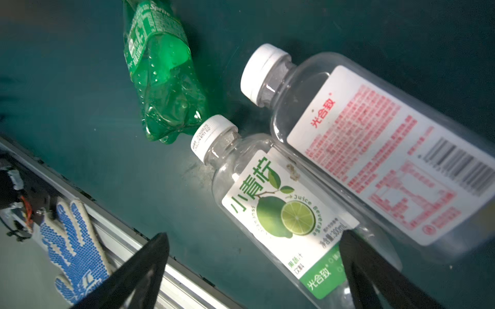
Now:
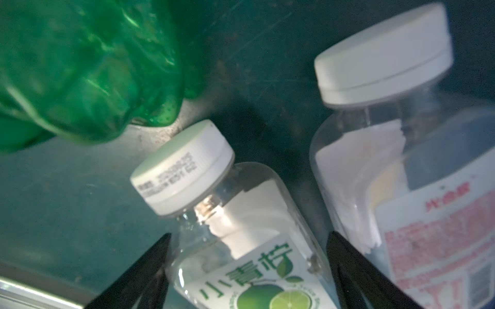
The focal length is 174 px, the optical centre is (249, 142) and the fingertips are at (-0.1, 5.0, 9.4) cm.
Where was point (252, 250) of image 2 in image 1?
[247, 167]
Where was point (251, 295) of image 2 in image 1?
[264, 208]
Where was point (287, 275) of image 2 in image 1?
[280, 186]
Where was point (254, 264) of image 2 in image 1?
[252, 177]
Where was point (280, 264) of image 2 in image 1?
[269, 175]
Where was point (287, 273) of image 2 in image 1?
[278, 184]
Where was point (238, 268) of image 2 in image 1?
[244, 182]
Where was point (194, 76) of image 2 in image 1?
[217, 103]
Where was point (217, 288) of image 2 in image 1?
[240, 202]
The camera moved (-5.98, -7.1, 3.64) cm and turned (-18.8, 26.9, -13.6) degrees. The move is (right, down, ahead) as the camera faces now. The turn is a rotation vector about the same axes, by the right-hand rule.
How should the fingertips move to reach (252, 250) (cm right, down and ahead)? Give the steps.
Match in image 1: (247, 167)
Lens distortion: small
With the camera's turn undone = (247, 167) rotated by (18.8, -26.9, 13.6) degrees = (158, 96)
Parallax in y = 96 − 250 = -154 px
Pixels from centre = 96 − 142 = -46 px
Depth = (focal length × move down − pixels from centre × move ahead) / parallax = (174 × (-7.1) − (-46) × 3.64) / (-154) = (-1235.4 − (-167.44)) / (-154) = -1067.96 / (-154) = 6.9 cm
Right of the camera ≈ 0.1 cm
Down from the camera ≈ 4.1 cm
Offset = (right, down, depth) − fingertips = (0.1, 4.1, 6.9) − (-0.1, 5.0, 9.4) = (0.2, -0.9, -2.5) cm
Would closing now pinch that exact spot? no
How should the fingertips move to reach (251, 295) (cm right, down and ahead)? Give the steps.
Match in image 1: (264, 208)
Lens distortion: small
With the camera's turn undone = (264, 208) rotated by (18.8, -26.9, 13.6) degrees = (171, 142)
Parallax in y = 142 − 295 = -153 px
Pixels from centre = 142 − 142 = 0 px
Depth = (focal length × move down − pixels from centre × move ahead) / parallax = (174 × (-7.1) − 0 × 3.64) / (-153) = (-1235.4 − 0) / (-153) = -1235.4 / (-153) = 8.1 cm
Right of the camera ≈ 0.1 cm
Down from the camera ≈ 6.8 cm
Offset = (right, down, depth) − fingertips = (0.1, 6.8, 8.1) − (-0.1, 5.0, 9.4) = (0.2, 1.8, -1.3) cm
Would closing now pinch that exact spot? yes
